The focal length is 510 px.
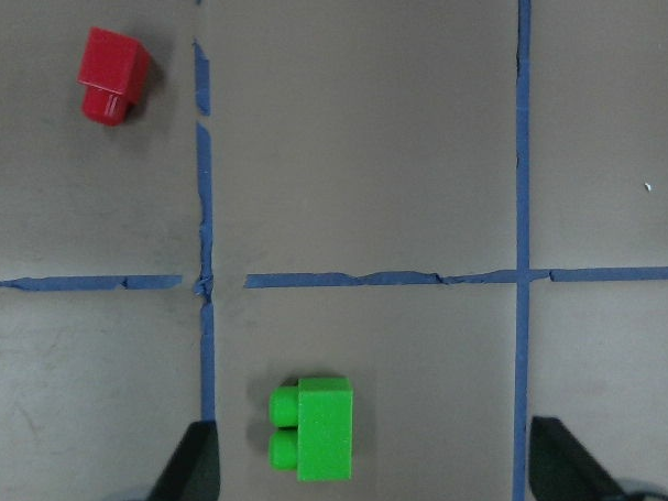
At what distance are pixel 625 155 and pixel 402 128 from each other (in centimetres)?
17.6

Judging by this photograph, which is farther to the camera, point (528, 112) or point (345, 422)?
point (528, 112)

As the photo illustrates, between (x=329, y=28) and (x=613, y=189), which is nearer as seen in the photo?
(x=329, y=28)

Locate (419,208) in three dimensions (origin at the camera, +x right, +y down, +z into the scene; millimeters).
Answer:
(64, -31, 383)

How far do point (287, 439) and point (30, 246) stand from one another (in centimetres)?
22.8

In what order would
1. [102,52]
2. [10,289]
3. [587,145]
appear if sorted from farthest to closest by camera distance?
1. [587,145]
2. [10,289]
3. [102,52]

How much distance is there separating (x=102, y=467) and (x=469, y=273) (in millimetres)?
308

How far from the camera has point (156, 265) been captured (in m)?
0.370

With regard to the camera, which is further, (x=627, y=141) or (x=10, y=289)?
(x=627, y=141)

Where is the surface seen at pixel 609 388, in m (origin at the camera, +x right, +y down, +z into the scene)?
(0.217, 0.109, 0.405)

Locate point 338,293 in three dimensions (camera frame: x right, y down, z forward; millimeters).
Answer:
(3, 32, 382)

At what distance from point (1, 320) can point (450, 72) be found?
372mm

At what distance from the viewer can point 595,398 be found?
404mm

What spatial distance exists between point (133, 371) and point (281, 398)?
0.111 metres

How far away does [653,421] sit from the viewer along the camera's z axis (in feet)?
1.344

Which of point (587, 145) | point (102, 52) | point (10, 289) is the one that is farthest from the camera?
point (587, 145)

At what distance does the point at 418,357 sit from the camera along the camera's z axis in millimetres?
390

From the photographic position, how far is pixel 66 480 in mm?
375

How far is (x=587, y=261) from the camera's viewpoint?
0.396 meters

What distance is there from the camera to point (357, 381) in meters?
0.388

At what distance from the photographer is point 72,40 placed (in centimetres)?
35.6

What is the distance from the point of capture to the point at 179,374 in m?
0.377

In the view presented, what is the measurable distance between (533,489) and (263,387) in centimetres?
26.4
